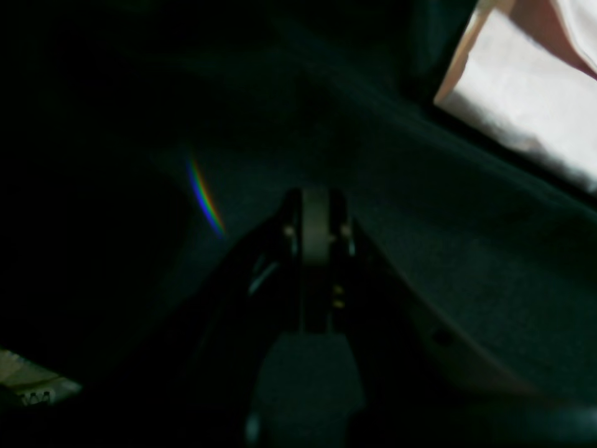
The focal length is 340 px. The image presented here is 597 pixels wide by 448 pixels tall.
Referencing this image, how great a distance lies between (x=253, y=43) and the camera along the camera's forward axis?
0.177 meters

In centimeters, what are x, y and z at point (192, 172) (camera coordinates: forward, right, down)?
(17.4, -5.4, -2.6)

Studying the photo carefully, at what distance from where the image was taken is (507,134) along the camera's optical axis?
0.176 metres

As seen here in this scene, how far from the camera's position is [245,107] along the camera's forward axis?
0.176 m

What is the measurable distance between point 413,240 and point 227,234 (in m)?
0.095

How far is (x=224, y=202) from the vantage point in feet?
0.566

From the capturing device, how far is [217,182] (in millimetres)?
173

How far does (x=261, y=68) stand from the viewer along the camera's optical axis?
17.7cm

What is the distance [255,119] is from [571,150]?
0.173 meters

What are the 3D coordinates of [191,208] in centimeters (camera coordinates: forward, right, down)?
(17.2, -5.4, -0.8)

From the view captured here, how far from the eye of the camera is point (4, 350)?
0.532 feet

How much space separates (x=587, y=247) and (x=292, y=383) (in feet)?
0.561

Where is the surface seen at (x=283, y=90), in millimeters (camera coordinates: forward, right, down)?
(177, -8, -69)

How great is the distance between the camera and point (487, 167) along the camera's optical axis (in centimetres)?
17.6

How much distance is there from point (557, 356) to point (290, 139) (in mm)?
177

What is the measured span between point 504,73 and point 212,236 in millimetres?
182

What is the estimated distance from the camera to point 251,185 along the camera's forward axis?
0.569 feet

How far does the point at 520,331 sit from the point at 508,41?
0.162 m
